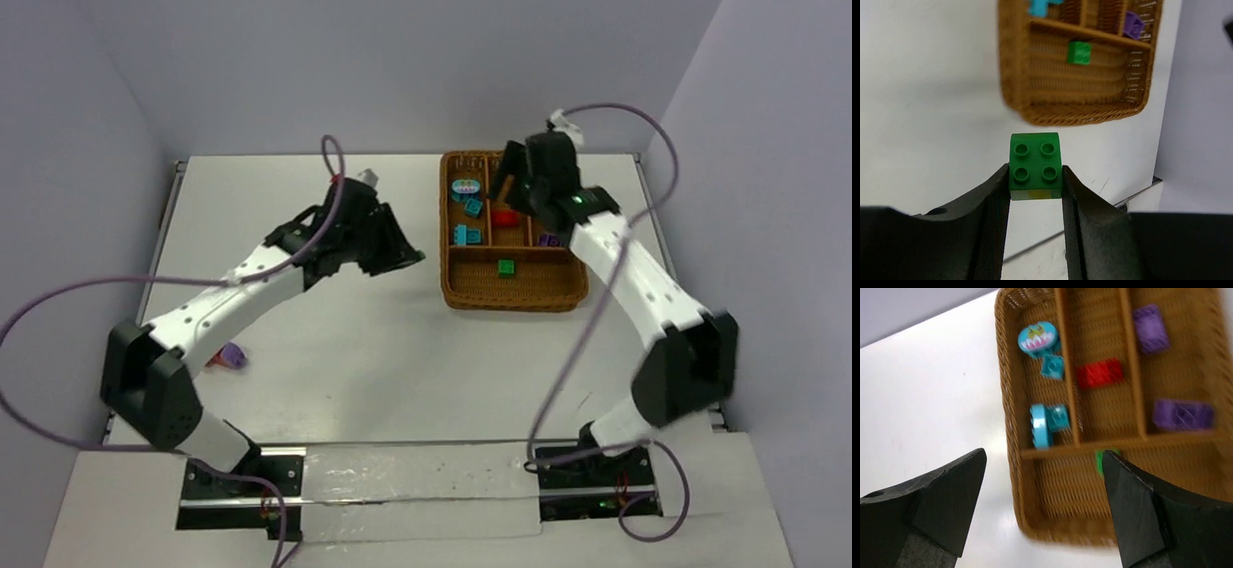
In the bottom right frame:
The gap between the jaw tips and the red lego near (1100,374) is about 0.218 m.
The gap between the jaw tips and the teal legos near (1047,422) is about 0.204 m.
